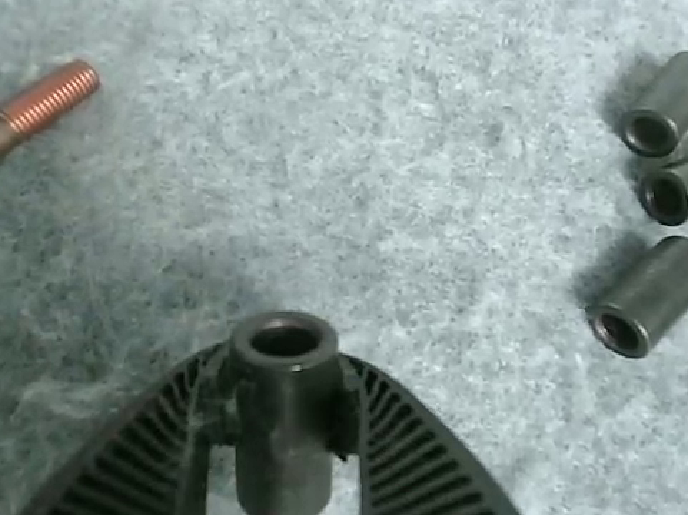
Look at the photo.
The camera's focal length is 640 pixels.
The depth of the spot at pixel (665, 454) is 0.169 m.
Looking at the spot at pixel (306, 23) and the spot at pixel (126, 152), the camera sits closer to the spot at pixel (126, 152).
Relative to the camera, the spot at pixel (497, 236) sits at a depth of 0.183 m.
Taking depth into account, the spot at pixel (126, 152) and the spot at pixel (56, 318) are 0.047 m apart.
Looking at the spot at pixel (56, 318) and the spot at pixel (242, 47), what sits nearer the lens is the spot at pixel (56, 318).
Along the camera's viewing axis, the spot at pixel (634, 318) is 0.167 m out.
